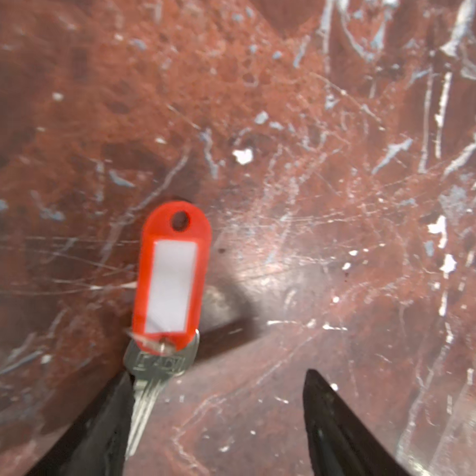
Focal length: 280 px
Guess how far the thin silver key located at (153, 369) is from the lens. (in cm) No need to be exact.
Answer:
Somewhere near 9 centimeters.
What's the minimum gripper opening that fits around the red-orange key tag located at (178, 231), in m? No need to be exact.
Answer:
Probably around 0.02 meters.
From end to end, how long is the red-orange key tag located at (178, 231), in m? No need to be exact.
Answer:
Approximately 0.04 meters.
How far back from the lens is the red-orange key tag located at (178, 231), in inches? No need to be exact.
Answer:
I'd say 3 inches.
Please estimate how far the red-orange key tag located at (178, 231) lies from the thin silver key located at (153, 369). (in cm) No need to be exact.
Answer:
Looks like 5 centimeters.
